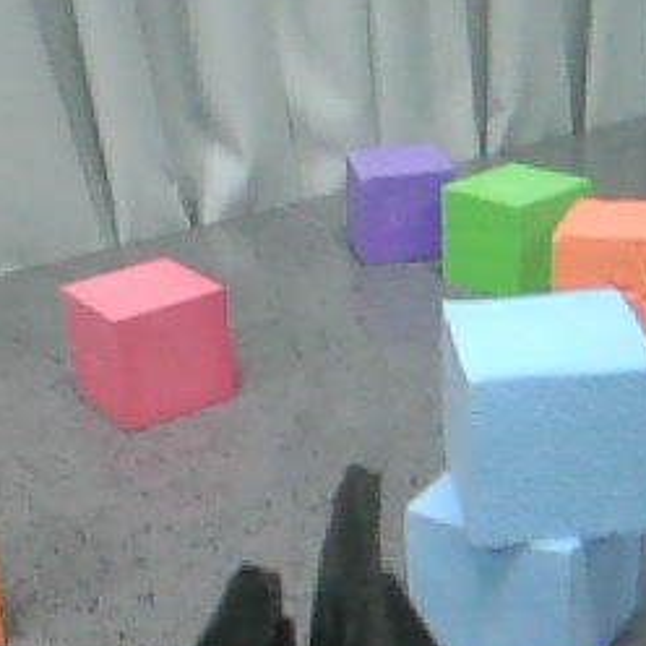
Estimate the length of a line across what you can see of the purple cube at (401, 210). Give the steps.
True size ~ 7.3 cm
Edges: (401, 147), (401, 261)
Size in the image = 261 - 147 = 114 px
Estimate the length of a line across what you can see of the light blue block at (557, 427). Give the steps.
True size ~ 7.9 cm
Edges: (547, 296), (566, 535)
Size in the image = sqrt((566 - 547)**2 + (535 - 296)**2) = 240 px
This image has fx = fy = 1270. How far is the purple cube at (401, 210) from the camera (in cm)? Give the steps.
Depth = focal length * true size / size in the image = 1270 * 7.3 / 114 = 81.3 cm
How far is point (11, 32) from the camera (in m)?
0.781
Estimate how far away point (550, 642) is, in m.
0.408
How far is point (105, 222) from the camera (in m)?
0.869
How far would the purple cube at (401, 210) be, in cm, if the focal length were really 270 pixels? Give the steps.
Depth = focal length * true size / size in the image = 270 * 7.3 / 114 = 17.3 cm
